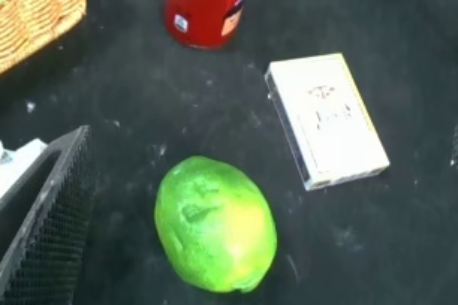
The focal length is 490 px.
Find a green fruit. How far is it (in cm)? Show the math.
Position in the image: (213, 214)
Endpoints: (156, 206), (276, 246)
Apparent span = √((276 - 156)² + (246 - 206)²) = 126 px
True span ≈ 7.1 cm
Distance = focal length · true span / apparent span = 490 · 7.1 / 126 = 27.6 cm
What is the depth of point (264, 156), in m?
0.344
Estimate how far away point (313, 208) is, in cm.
33.6
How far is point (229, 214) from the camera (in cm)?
25.7
